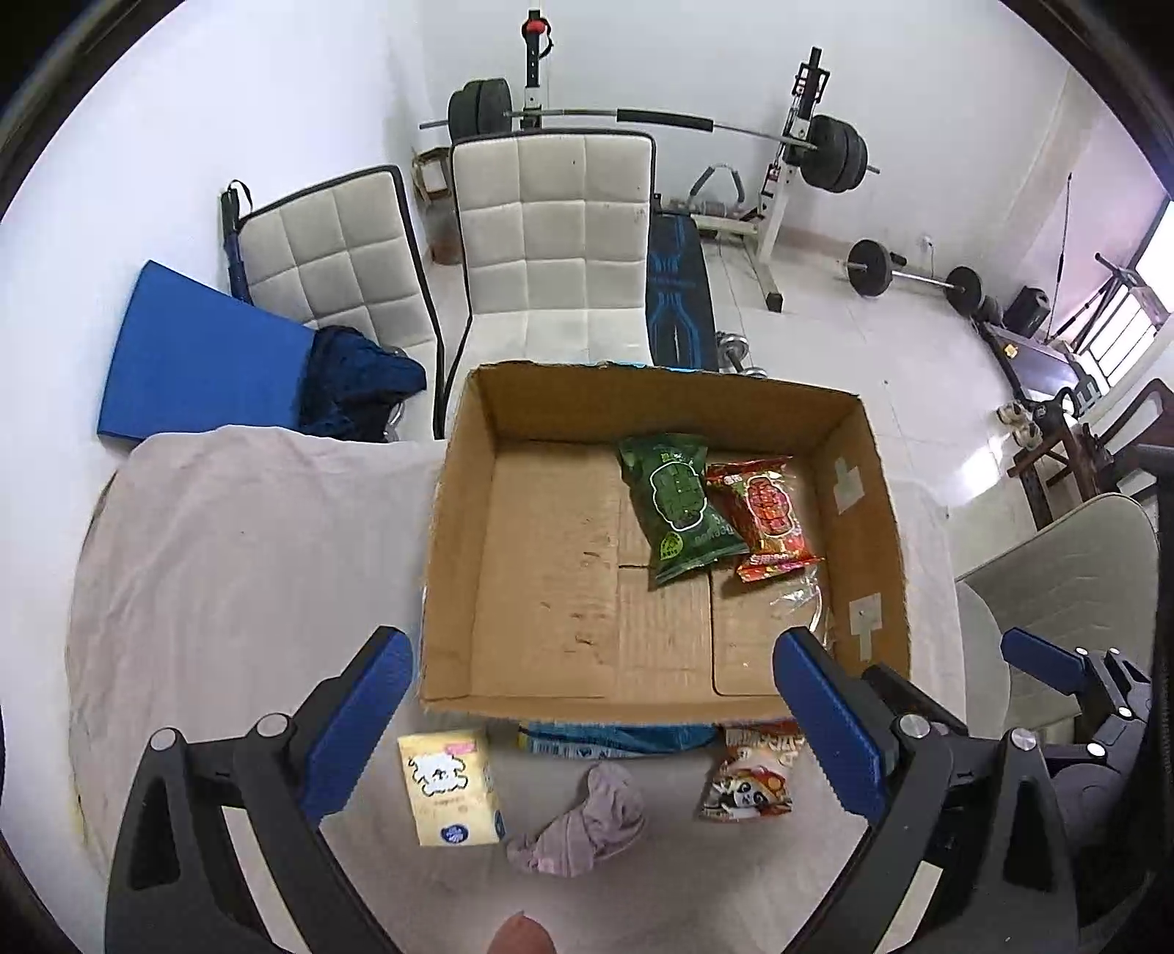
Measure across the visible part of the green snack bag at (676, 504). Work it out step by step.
Physical size: about 12.6 cm
Endpoints: (648, 435), (702, 569)
Apparent size = sqrt((702 - 648)^2 + (569 - 435)^2) = 144 px
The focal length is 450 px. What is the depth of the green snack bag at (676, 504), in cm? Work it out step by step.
Distance from the camera = focal length * physical size / apparent size = 450 * 12.6 / 144 = 39.4 cm
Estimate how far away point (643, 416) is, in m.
0.374
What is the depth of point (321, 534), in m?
0.382
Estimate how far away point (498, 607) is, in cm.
35.8
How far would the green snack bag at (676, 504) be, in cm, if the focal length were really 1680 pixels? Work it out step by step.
Distance from the camera = focal length * physical size / apparent size = 1680 * 12.6 / 144 = 147.0 cm
